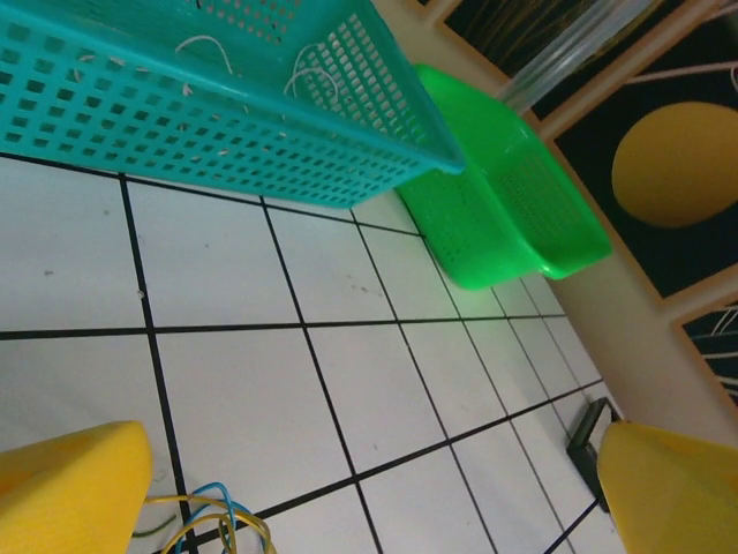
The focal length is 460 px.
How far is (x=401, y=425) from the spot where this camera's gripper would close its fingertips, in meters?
0.23

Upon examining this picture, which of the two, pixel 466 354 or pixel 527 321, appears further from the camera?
pixel 527 321

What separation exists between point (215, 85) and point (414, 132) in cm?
23.0

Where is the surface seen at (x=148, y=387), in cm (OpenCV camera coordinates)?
(-10.3, 5.1, 21.4)

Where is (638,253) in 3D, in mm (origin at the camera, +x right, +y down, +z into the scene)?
(401, -39, 669)

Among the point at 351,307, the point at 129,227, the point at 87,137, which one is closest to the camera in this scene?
the point at 87,137

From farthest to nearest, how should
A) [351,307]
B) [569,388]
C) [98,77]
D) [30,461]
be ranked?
[569,388] > [351,307] > [98,77] > [30,461]

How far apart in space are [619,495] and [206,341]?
211mm

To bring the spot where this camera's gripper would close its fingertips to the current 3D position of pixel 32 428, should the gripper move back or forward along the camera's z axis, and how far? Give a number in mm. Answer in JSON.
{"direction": "forward", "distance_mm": 82}

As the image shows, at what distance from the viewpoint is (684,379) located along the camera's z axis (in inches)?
24.42

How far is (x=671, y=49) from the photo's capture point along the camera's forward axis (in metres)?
0.65

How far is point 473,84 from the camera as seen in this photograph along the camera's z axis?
29.67 inches

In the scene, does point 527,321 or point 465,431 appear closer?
point 465,431

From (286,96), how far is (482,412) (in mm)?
295

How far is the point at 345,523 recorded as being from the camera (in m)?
0.24

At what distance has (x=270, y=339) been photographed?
0.910 feet

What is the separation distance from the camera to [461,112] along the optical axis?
1.943 feet

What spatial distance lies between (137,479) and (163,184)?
0.766 ft

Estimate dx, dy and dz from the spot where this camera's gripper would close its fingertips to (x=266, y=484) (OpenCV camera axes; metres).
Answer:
(-0.051, 0.068, 0.133)

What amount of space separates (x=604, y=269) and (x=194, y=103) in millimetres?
661

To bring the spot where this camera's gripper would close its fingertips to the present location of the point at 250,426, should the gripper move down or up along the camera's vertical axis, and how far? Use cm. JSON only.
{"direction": "down", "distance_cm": 4.3}

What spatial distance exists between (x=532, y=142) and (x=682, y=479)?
71.2cm

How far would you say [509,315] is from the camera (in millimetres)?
531

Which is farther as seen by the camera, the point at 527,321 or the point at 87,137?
the point at 527,321

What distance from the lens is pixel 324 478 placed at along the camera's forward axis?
25.1 centimetres

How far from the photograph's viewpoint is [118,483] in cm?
8.3

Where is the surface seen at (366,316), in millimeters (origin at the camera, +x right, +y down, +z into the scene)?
(-1, 29, 352)
